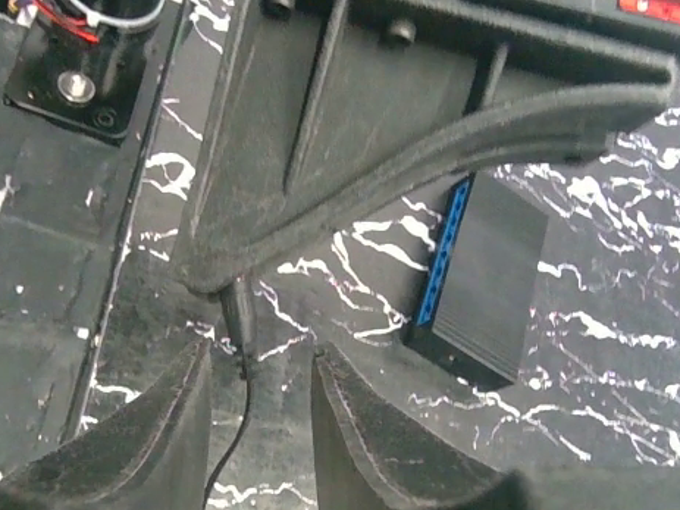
### what depth is the spot at x=598, y=302 at
(Unit: centimeters)
~50.6 centimetres

### What's the distance from my viewpoint to the spot at x=87, y=274? (Unit: centimeters)
~32.0 centimetres

### How far away from the viewer does the spot at x=55, y=193 sit? (Unit: centimeters)
~32.7 centimetres

### Which would the camera see as farther away: the spot at x=601, y=140 or the spot at x=174, y=56?
The spot at x=174, y=56

### Estimate the distance between the camera and the spot at x=364, y=99. (Unit: centimeters)
~15.6 centimetres

### At what distance from the camera does the spot at x=369, y=446 appear? (Unit: centimeters)
~8.5 centimetres

